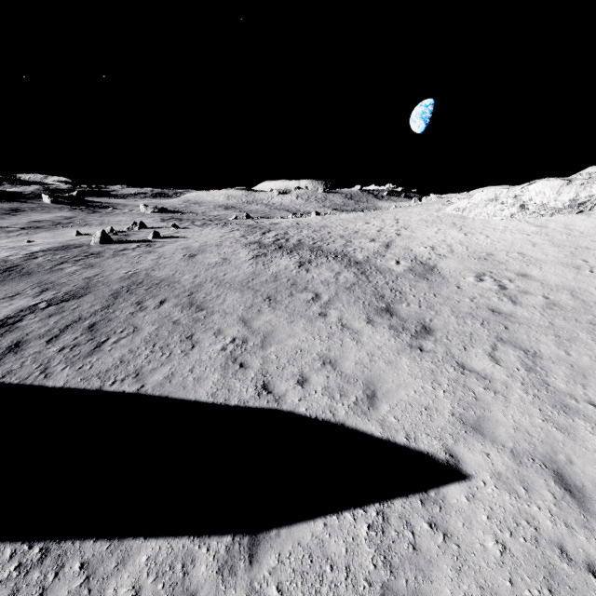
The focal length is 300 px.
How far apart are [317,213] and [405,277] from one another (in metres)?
42.7

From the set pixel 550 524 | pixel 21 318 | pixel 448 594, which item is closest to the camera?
pixel 448 594

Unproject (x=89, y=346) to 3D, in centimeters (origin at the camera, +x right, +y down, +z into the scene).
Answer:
(-724, 170, 1037)

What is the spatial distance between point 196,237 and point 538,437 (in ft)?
89.9

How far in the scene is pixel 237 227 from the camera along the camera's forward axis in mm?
37625

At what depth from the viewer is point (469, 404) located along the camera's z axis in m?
7.55

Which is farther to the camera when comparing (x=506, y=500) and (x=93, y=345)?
(x=93, y=345)

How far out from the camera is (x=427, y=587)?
4445 millimetres

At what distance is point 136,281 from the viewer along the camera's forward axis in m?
15.7

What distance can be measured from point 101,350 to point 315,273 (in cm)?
1063

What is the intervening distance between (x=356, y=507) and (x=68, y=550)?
5.00 meters

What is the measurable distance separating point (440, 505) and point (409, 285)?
10.3m

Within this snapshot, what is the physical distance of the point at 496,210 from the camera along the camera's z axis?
23312 millimetres

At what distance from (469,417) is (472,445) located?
82 cm

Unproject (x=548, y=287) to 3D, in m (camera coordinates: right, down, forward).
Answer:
(10.61, -0.45, 12.60)

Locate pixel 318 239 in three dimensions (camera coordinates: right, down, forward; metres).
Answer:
(1.72, -5.00, 25.58)

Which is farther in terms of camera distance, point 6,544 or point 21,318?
point 21,318

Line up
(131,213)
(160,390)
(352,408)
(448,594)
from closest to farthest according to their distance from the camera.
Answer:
(448,594)
(352,408)
(160,390)
(131,213)

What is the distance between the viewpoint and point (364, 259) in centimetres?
1878

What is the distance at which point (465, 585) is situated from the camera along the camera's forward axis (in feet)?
14.6

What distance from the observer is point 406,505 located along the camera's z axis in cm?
553

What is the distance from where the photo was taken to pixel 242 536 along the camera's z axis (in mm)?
5172
